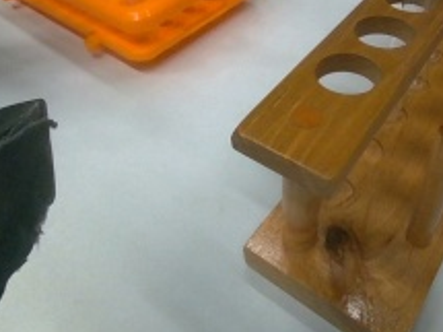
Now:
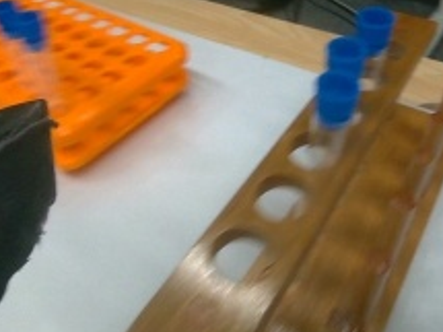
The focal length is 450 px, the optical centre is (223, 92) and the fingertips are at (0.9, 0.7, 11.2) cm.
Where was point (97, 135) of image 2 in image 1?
[167, 30]
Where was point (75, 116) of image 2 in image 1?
[146, 6]
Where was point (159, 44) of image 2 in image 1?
out of view
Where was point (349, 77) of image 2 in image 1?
out of view
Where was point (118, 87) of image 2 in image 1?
out of view
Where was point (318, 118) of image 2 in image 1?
out of view
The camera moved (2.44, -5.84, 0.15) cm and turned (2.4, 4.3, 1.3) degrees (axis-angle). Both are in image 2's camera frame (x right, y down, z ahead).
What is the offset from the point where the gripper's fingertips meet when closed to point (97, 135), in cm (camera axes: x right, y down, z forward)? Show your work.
Match in image 1: (167, 30)
Lens distortion: small
Corrected for the turn = (167, 30) rotated by (-2.4, -4.3, -1.3) degrees = (131, 50)
Parallax in y = 50 − 135 = -85 px
Pixels from centre = 50 − 92 = -42 px
Depth = (focal length × move down − pixels from centre × move ahead) / parallax = (450 × (-5.84) − (-42) × 0.15) / (-85) = (-2628 − (-6.3)) / (-85) = -2621.7 / (-85) = 30.8 cm
Right of the camera = (x − centre x) × depth / focal length = (97 − 223) × 30.8 / 450 = -8.6 cm
Down from the camera = (y − centre y) × depth / focal length = (135 − 92) × 30.8 / 450 = 2.9 cm
From the fingertips = (right, down, depth) − fingertips = (-8.6, 2.9, 30.8) − (0.9, 0.7, 11.2) = (-9.5, 2.2, 19.6) cm
Between the fingers? no
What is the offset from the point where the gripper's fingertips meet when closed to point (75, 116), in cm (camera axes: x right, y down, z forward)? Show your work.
Match in image 1: (146, 6)
Lens distortion: small
Corrected for the turn = (146, 6) rotated by (-2.4, -4.3, -1.3) degrees = (110, 26)
Parallax in y = 26 − 116 = -90 px
Pixels from centre = 26 − 92 = -66 px
Depth = (focal length × move down − pixels from centre × move ahead) / parallax = (450 × (-5.84) − (-66) × 0.15) / (-90) = (-2628 − (-9.9)) / (-90) = -2618.1 / (-90) = 29.1 cm
Right of the camera = (x − centre x) × depth / focal length = (75 − 223) × 29.1 / 450 = -9.6 cm
Down from the camera = (y − centre y) × depth / focal length = (116 − 92) × 29.1 / 450 = 1.6 cm
From the fingertips = (right, down, depth) − fingertips = (-9.6, 1.6, 29.1) − (0.9, 0.7, 11.2) = (-10.5, 0.9, 17.9) cm
Between the fingers? no
